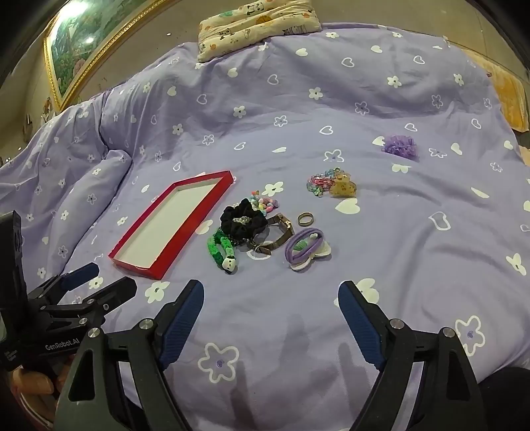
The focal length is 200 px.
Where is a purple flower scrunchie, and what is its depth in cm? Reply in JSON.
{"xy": [304, 234], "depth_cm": 25.4}
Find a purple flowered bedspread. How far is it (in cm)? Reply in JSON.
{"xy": [431, 238], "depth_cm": 18.5}
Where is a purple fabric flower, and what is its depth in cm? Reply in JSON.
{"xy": [401, 146], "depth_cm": 32.1}
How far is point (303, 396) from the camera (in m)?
0.118
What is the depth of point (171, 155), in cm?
66.0
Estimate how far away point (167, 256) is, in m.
0.299
